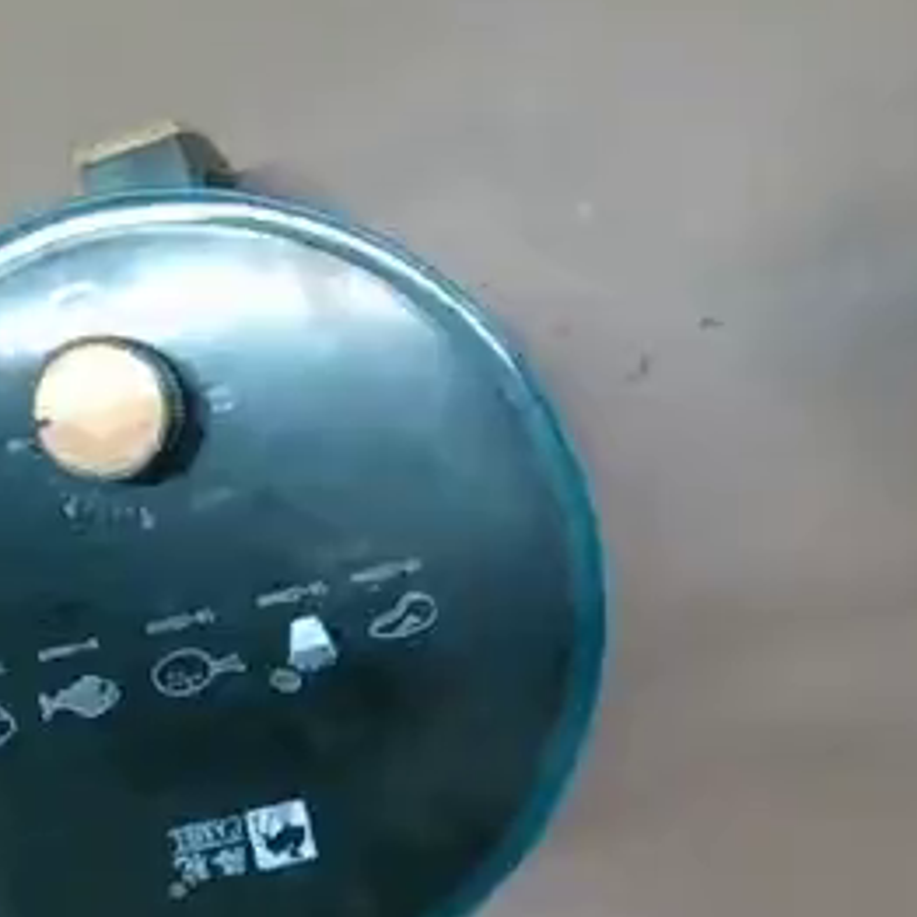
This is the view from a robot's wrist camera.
1. distance camera the knob
Use cm. No need to be exact. Reply in plain English.
31 centimetres.
2. Width of the knob please. Use cm. No need to be exact. Reply in plain English.
That'd be about 3 centimetres.
